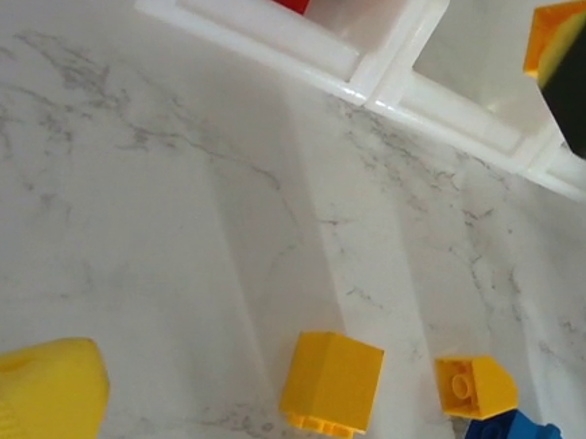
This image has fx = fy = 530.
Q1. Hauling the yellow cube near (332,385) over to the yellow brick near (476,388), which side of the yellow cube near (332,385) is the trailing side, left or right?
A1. Left

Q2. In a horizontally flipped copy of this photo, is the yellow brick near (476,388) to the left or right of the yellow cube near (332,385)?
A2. Left

